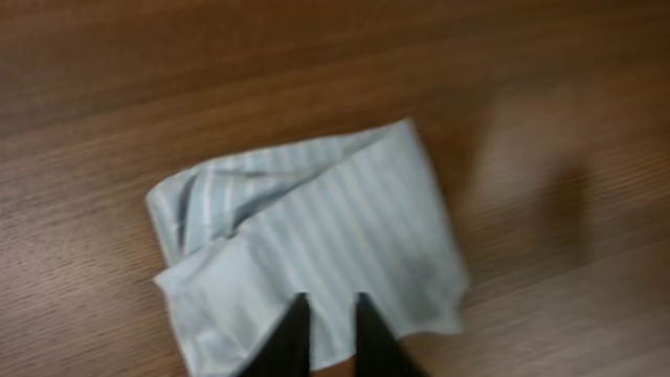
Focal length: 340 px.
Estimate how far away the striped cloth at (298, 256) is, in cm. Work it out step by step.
Actual size ~ 17.2 cm
Edge pixels: (159, 285), (448, 226)
Size in pixels = sqrt((448 - 159)**2 + (285 - 226)**2) = 295 px
Distance from the camera = focal length * actual size / size in pixels = 340 * 17.2 / 295 = 19.8 cm
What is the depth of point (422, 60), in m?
0.222
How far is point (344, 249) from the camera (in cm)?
20.2
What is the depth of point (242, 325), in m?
0.188
